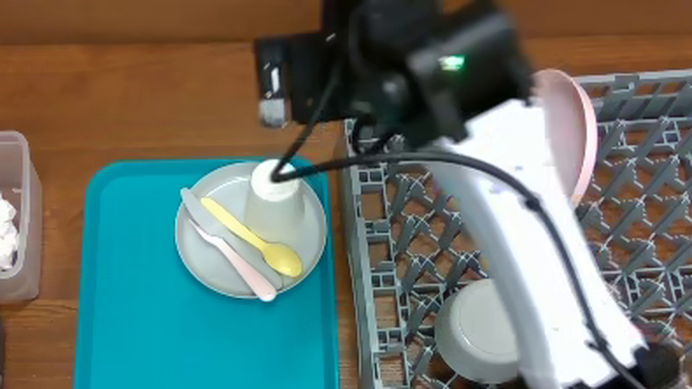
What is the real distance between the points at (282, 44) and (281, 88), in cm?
3.3
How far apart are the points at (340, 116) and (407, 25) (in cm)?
13.7
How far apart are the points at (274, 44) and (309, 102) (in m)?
0.054
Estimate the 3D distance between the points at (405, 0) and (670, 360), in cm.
27.6
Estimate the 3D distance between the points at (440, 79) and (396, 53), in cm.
3.0
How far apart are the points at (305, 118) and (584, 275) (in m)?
0.258
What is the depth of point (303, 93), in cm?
62.4
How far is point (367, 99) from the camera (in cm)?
49.2
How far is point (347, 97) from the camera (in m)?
0.588
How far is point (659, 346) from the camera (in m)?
0.503
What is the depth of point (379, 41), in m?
0.503
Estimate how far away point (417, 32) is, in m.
0.469
